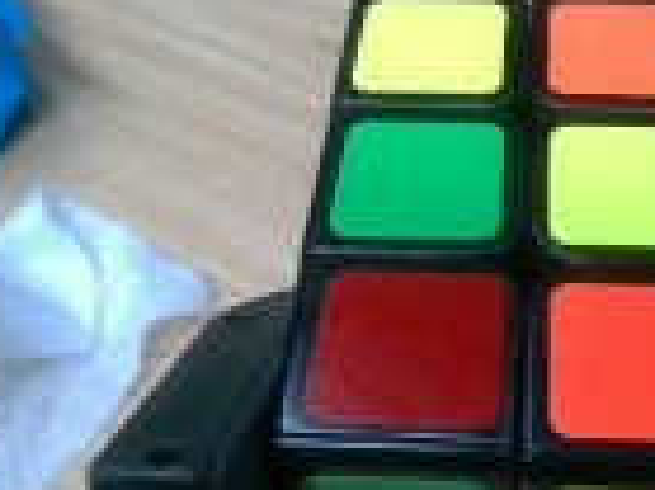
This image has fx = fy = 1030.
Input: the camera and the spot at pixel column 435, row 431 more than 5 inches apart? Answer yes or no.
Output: no
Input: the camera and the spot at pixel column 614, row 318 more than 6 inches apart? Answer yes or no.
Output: no
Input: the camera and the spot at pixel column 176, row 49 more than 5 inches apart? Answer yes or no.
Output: yes
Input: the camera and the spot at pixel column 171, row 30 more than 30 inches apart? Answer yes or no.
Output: no
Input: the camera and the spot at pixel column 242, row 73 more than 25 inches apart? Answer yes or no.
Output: no
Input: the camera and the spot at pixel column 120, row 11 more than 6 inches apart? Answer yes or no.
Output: yes
